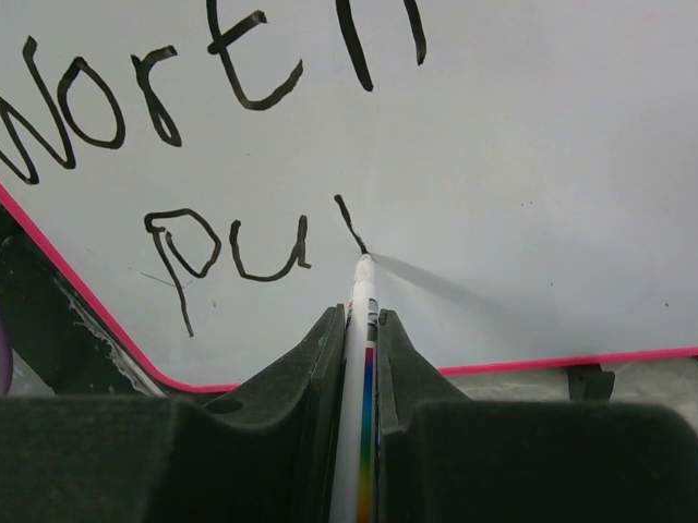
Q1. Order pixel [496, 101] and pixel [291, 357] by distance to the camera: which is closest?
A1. pixel [291, 357]

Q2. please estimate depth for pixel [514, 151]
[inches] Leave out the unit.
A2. 6.3

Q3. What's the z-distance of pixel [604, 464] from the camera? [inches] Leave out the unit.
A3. 1.2

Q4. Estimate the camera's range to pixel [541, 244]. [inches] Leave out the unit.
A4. 7.3

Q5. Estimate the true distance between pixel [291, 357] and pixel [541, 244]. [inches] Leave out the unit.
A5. 4.9

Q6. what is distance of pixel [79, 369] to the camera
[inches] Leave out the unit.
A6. 12.6

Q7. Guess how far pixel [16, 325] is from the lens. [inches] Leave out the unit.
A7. 13.1

